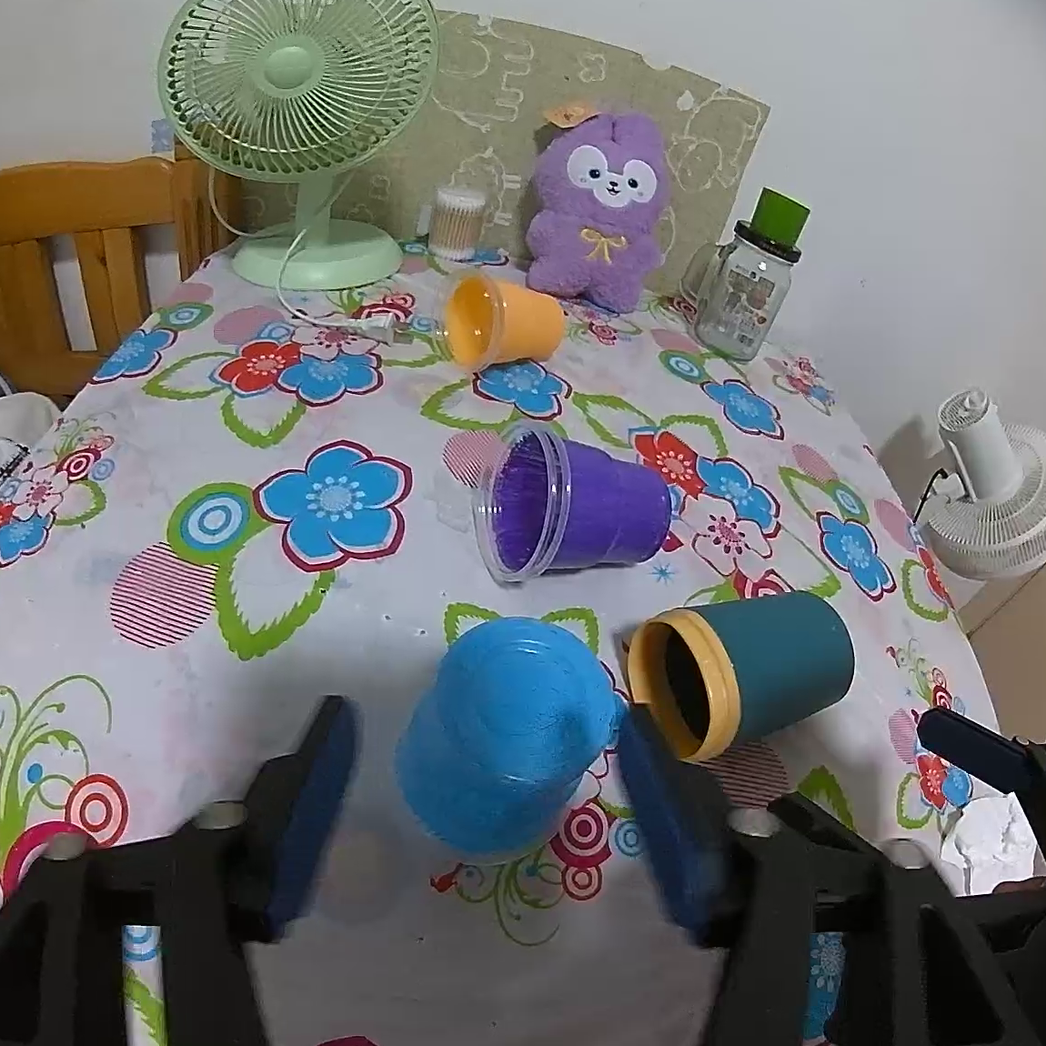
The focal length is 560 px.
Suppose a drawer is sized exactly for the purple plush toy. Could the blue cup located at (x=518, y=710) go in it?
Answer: Yes
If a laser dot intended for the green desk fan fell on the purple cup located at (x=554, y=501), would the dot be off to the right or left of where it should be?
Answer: Right
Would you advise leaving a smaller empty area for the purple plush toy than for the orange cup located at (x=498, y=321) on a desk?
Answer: No
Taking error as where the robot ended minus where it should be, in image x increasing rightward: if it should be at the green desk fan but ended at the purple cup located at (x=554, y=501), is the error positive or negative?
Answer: Positive
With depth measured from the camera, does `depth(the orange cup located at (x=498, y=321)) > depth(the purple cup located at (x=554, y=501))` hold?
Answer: Yes
